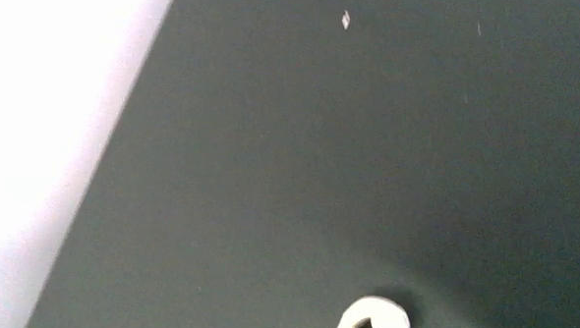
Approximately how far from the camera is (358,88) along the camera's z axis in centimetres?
19.0

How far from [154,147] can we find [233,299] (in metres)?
0.13

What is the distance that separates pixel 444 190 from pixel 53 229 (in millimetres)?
349

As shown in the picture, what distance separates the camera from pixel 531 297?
0.418 feet

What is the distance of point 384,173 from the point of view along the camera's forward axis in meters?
0.17

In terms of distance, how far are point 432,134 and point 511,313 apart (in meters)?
0.07

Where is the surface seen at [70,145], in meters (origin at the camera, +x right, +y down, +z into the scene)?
(-0.197, -0.016, 0.367)

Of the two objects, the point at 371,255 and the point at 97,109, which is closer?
the point at 371,255

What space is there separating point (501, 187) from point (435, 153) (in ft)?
0.09

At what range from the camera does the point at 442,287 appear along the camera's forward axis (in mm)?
143

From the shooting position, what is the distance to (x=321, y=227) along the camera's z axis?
179 mm

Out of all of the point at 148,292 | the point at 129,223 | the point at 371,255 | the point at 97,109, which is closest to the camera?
the point at 371,255

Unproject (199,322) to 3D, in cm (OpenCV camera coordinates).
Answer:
(-4.4, 7.7, 20.5)

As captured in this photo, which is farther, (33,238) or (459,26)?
(33,238)

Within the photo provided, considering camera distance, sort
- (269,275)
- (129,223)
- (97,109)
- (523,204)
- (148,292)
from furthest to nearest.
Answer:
(97,109) > (129,223) > (148,292) > (269,275) > (523,204)

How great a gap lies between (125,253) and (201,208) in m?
0.07

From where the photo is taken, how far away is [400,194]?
16.2cm

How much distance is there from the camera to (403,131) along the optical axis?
17.0cm

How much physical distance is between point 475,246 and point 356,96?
0.264ft

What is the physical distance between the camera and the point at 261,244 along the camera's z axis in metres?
0.20

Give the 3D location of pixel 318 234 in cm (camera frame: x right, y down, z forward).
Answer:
(1.1, 2.9, 17.9)

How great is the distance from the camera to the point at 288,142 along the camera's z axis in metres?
0.21

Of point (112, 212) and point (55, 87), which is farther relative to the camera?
point (55, 87)
